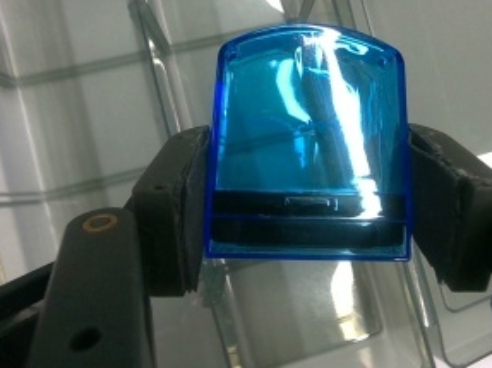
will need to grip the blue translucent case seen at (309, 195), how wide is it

4.7 centimeters

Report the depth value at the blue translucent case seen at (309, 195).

8.9 centimeters

